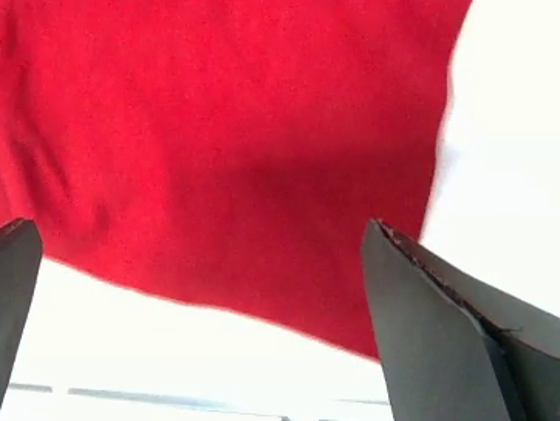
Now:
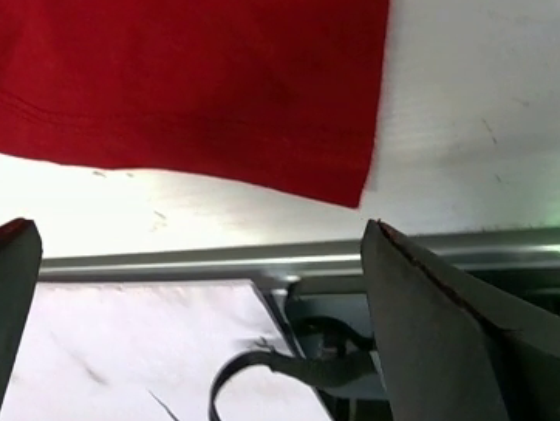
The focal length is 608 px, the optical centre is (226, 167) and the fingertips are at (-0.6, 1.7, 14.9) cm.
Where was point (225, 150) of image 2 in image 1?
[282, 303]
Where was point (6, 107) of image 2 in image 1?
[114, 244]
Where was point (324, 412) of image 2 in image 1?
out of view
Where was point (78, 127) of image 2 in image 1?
[169, 267]
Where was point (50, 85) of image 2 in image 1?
[156, 233]
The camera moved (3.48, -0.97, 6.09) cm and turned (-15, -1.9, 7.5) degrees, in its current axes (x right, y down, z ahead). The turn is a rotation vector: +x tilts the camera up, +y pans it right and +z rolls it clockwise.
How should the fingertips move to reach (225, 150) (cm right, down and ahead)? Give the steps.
Match in image 1: (282, 303)
Lens distortion: small
Without the rotation = (282, 303) rotated by (15, 1.9, -7.5) degrees = (308, 133)
Shift in x = 308 - 225 = 83 px
Pixels from centre = 308 - 226 = 82 px
Depth = (focal length · move right - pixels from centre · move ahead) / shift = (608 · 3.48 - 82 · 6.09) / 83 = (2115.84 - 499.38) / 83 = 1616.46 / 83 = 19.5 cm
Right of the camera = (x - centre x) · depth / focal length = (225 - 226) · 19.5 / 608 = 0.0 cm
Down from the camera = (y - centre y) · depth / focal length = (150 - 167) · 19.5 / 608 = -0.5 cm
From the fingertips = (right, down, depth) - fingertips = (0.0, -0.5, 19.5) - (-0.6, 1.7, 14.9) = (0.6, -2.2, 4.6) cm
Would closing now pinch that exact spot? no
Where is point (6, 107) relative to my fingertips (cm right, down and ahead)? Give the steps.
Match in image 1: (114, 244)
Lens distortion: small
Without the rotation = (114, 244) rotated by (15, 1.9, -7.5) degrees = (135, 97)
Shift in x = 135 - 6 = 129 px
Pixels from centre = 135 - 226 = -91 px
Depth = (focal length · move right - pixels from centre · move ahead) / shift = (608 · 3.48 - (-91) · 6.09) / 129 = (2115.84 - (-554.19)) / 129 = 2670.03 / 129 = 20.7 cm
Right of the camera = (x - centre x) · depth / focal length = (6 - 226) · 20.7 / 608 = -7.5 cm
Down from the camera = (y - centre y) · depth / focal length = (107 - 167) · 20.7 / 608 = -2.0 cm
From the fingertips = (right, down, depth) - fingertips = (-7.5, -2.0, 20.7) - (-0.6, 1.7, 14.9) = (-6.9, -3.7, 5.8) cm
Would closing now pinch that exact spot? no
